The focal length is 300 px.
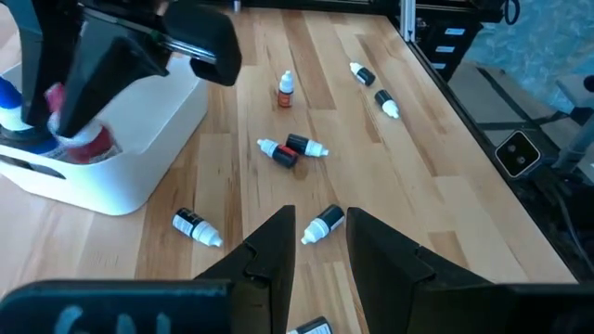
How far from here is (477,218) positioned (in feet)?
1.105

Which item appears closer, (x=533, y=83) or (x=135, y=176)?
(x=135, y=176)

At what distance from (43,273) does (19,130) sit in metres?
0.116

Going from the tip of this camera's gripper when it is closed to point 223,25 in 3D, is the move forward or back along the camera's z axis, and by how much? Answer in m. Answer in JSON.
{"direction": "forward", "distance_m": 0.080}

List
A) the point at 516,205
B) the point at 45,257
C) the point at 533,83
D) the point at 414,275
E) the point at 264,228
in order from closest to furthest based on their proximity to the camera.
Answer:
the point at 414,275
the point at 264,228
the point at 45,257
the point at 516,205
the point at 533,83

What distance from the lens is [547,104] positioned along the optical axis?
2.530 m

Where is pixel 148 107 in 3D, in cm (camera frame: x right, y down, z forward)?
(-18.8, -7.9, 37.2)

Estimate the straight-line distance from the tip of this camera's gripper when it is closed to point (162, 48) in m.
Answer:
0.164

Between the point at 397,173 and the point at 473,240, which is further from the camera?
the point at 397,173

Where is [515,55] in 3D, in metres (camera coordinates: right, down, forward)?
(1.967, -1.049, 2.703)

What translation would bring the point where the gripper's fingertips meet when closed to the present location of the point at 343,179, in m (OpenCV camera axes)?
(0.041, -0.009, 0.237)

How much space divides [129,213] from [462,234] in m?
0.341

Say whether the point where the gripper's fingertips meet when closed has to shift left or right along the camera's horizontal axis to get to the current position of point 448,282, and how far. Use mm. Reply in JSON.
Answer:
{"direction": "right", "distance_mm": 19}

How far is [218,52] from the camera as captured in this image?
0.189 meters

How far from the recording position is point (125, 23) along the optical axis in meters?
0.184

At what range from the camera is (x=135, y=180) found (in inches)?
10.62

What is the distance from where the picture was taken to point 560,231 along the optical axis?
33.3 cm

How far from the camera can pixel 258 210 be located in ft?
1.006

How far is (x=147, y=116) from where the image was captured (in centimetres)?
36.2

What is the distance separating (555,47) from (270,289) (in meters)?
3.278

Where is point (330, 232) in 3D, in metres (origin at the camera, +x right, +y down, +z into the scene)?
(0.032, 0.062, 0.302)

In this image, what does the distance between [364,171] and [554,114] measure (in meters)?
2.937

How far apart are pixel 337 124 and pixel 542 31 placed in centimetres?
304.4

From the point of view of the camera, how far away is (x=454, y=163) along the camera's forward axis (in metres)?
0.388

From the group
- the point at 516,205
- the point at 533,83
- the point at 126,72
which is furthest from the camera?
the point at 533,83

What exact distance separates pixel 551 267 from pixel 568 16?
2.940 meters

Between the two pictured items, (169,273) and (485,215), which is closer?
(169,273)
